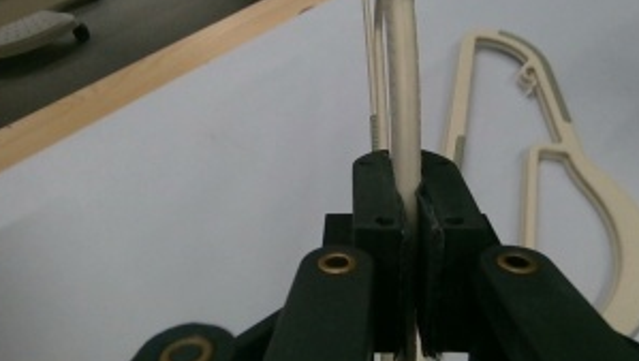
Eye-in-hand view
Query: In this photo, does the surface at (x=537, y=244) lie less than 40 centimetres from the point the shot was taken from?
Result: Yes.
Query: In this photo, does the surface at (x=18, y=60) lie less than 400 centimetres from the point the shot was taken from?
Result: Yes.
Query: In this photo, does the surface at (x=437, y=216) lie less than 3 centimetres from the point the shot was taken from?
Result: No.
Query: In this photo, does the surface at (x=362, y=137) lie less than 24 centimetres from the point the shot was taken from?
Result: No.
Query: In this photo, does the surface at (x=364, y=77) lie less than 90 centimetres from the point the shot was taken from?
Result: Yes.
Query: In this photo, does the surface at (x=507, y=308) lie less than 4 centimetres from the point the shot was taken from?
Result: No.
